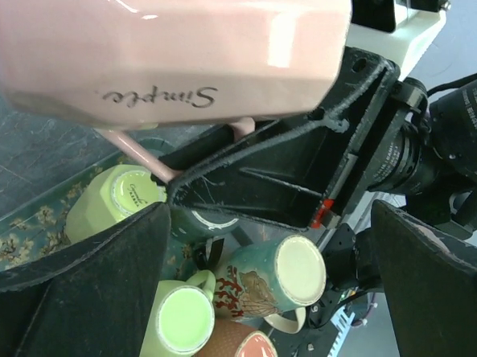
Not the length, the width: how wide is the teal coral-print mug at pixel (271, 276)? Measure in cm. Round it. About 13 centimetres.
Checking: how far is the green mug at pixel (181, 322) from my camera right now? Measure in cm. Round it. About 31 centimetres.
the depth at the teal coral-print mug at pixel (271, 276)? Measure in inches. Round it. About 14 inches.
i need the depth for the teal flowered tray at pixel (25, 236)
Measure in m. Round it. About 0.34 metres.
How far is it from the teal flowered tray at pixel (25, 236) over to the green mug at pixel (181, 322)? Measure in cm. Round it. About 18 centimetres.
